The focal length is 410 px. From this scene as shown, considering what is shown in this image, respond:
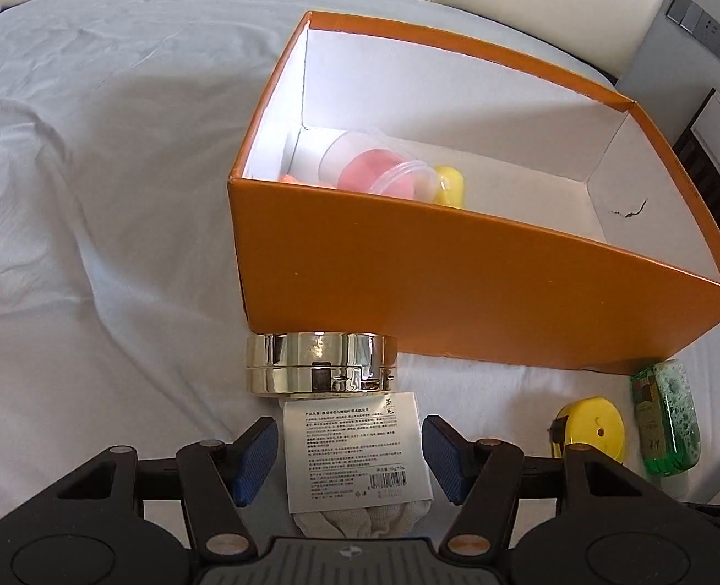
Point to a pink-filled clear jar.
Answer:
[375,165]

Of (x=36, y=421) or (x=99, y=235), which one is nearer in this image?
(x=36, y=421)

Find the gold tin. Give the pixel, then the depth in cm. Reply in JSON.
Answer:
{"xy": [320, 363], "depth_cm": 17.3}

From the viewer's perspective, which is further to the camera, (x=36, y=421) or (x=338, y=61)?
(x=338, y=61)

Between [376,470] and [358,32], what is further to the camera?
[358,32]

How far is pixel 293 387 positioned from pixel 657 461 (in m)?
0.247

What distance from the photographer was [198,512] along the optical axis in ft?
0.204

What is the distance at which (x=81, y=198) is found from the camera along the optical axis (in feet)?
0.874

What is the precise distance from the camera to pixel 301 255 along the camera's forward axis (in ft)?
0.553

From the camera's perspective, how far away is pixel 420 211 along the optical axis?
0.472 feet

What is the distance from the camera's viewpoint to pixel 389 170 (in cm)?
25.1

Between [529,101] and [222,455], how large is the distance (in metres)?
0.349

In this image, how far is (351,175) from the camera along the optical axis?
252 millimetres

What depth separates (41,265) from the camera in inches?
8.98

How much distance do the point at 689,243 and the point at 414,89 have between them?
0.247 meters

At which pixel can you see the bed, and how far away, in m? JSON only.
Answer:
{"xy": [45, 207], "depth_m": 0.258}

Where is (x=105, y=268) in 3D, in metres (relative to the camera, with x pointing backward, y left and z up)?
(-0.234, 0.167, 0.019)

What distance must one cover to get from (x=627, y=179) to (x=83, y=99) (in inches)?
22.20

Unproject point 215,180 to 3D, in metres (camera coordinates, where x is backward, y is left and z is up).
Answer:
(-0.296, 0.110, 0.088)

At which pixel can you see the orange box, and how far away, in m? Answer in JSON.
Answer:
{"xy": [458, 289], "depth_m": 0.182}

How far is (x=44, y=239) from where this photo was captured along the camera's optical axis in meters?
0.241
